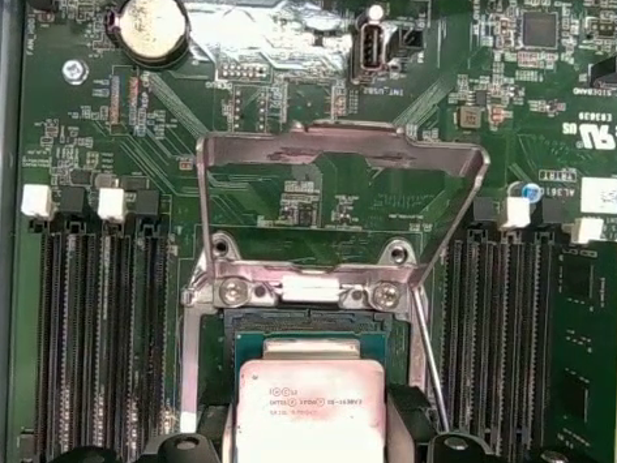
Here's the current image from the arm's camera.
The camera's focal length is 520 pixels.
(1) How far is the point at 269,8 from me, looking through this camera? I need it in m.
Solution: I'd say 0.159 metres.
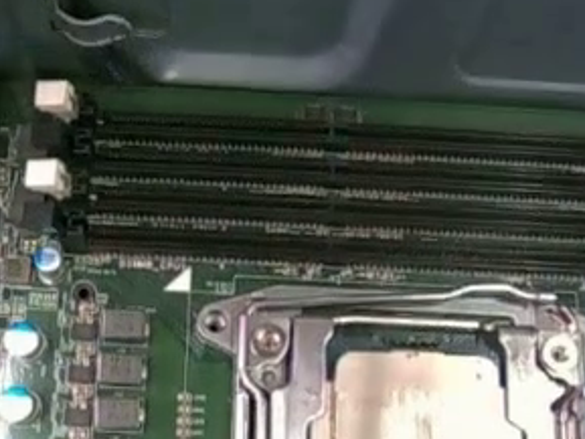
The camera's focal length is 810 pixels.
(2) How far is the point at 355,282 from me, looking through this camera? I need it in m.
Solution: I'd say 0.201 metres.
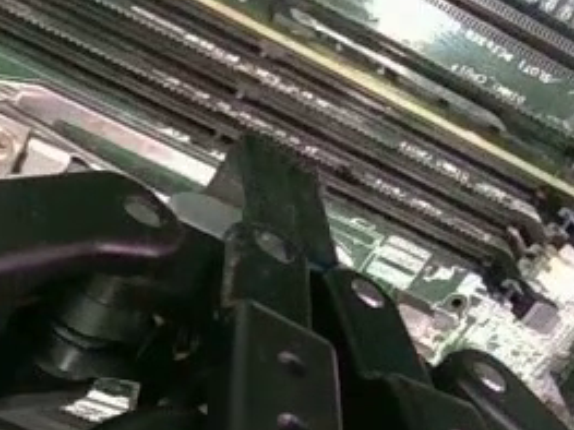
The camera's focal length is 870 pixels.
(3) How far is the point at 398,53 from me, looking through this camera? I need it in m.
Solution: I'd say 0.186 metres.
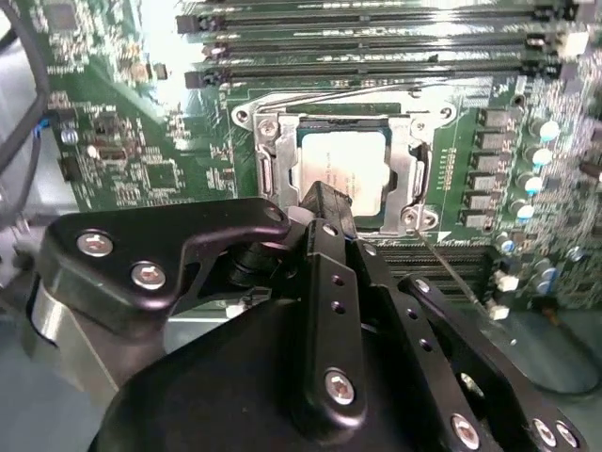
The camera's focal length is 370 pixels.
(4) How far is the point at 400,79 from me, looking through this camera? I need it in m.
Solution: I'd say 0.164 metres.
